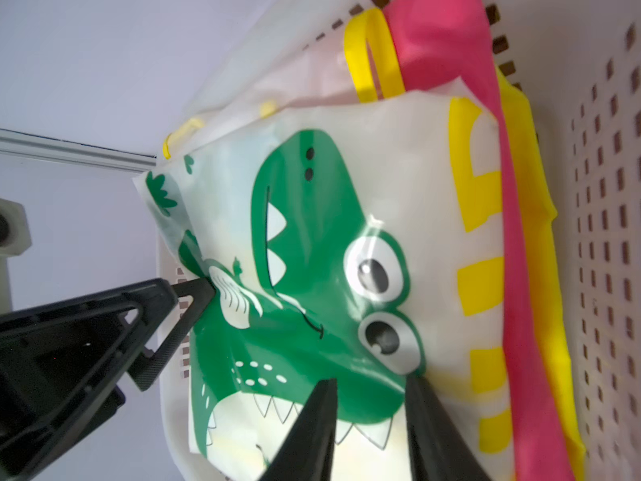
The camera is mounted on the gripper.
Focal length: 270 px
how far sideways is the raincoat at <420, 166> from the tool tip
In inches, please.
Something like 0.5 in to the right.
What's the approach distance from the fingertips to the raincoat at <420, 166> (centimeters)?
It's 1.8 cm.
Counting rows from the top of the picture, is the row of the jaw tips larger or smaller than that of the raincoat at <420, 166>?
The row number is larger for the jaw tips.
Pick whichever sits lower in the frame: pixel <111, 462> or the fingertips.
Pixel <111, 462> is lower in the frame.
